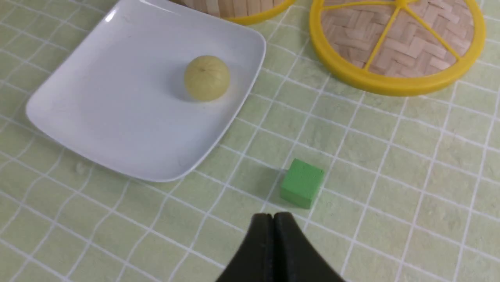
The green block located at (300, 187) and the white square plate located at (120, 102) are 253 millimeters apart.
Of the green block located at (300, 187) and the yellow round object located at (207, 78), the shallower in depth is the green block.
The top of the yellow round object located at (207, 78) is 40 millimeters above the table.
